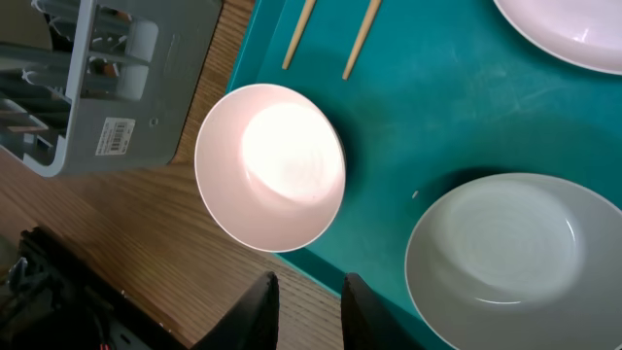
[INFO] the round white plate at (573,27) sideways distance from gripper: Right: 151 millimetres
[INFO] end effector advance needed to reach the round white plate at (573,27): 126 millimetres
